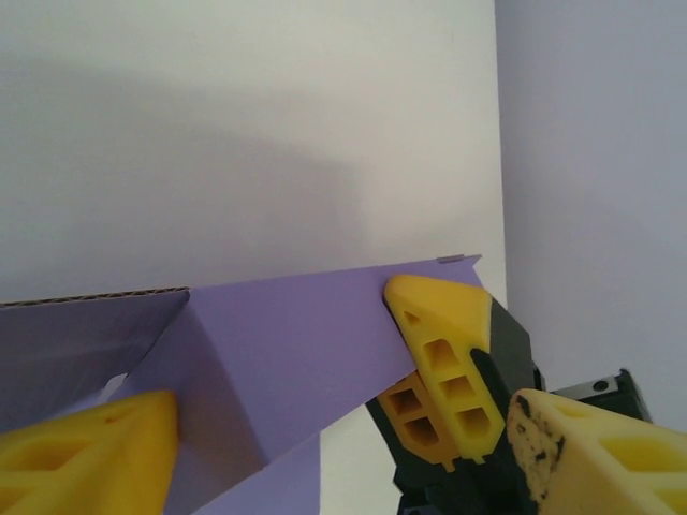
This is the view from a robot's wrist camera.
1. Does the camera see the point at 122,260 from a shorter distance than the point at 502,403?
Nope.
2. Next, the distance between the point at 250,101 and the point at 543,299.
About 22.1 inches.
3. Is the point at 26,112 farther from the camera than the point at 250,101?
Nope.
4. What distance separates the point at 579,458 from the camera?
About 2.8 inches.
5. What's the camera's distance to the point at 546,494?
About 3.2 inches.
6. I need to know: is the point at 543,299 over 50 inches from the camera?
Nope.
